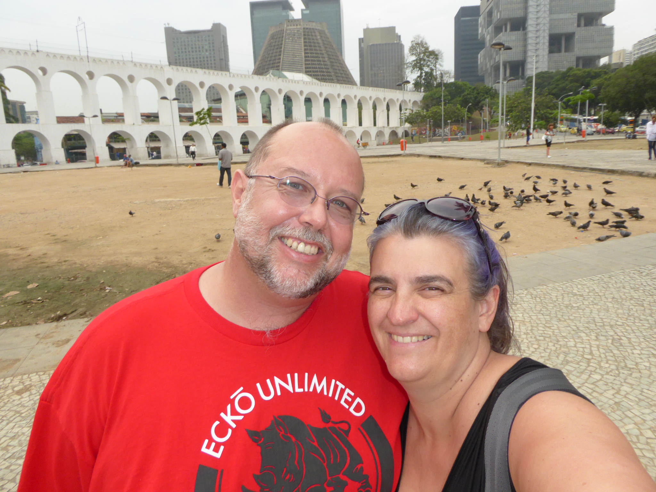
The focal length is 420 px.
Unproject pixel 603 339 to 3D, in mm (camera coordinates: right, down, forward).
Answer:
(2459, 833, 3777)

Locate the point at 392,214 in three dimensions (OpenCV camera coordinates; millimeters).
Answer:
(243, -118, 1600)

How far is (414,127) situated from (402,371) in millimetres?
78462

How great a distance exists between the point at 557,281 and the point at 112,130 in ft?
153

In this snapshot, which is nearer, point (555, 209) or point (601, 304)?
point (601, 304)

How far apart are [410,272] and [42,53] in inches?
1911

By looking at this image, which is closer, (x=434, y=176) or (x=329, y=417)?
(x=329, y=417)

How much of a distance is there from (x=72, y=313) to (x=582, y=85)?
82055 mm

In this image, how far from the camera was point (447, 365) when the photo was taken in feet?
4.74

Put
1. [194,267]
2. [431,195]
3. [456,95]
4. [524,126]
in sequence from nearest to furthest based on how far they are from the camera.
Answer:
[194,267]
[431,195]
[524,126]
[456,95]

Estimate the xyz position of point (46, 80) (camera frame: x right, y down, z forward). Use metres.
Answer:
(-25.93, -15.26, 39.06)

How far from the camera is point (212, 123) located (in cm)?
5259

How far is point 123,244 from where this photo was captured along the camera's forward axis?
809 cm

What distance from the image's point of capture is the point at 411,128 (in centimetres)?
7056

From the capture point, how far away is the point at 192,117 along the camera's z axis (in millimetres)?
58250

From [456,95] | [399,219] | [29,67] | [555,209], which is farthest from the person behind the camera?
[456,95]

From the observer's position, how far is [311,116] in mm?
66750

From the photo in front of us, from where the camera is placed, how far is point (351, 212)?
169 centimetres

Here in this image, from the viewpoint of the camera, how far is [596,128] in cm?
4856

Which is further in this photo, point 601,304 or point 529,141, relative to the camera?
point 529,141

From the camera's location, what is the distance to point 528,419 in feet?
3.87

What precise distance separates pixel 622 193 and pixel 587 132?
4527cm

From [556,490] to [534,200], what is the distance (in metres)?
10.8
